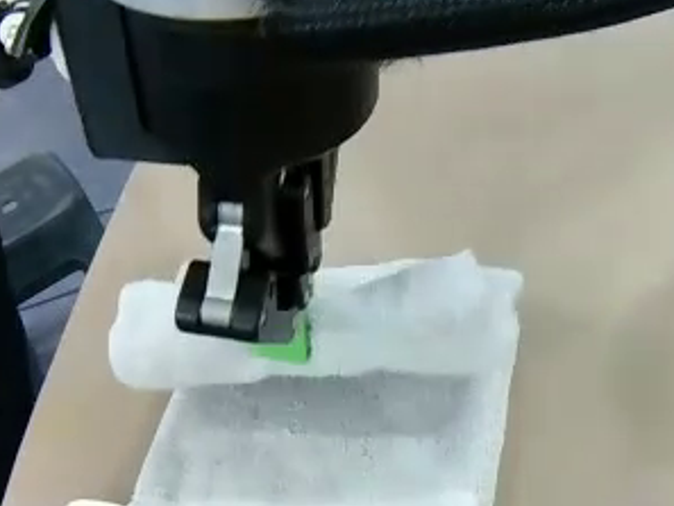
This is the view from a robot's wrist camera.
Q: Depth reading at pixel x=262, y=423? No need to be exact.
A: 426 millimeters
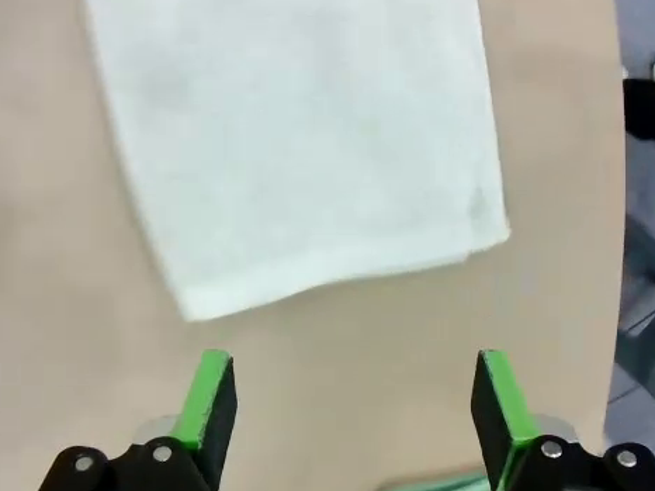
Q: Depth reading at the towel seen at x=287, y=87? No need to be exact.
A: 238 millimeters
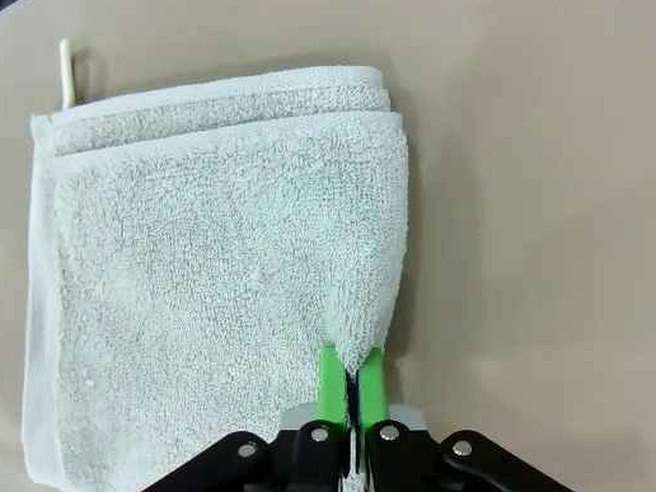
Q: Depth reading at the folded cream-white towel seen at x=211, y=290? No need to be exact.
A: 159 millimeters
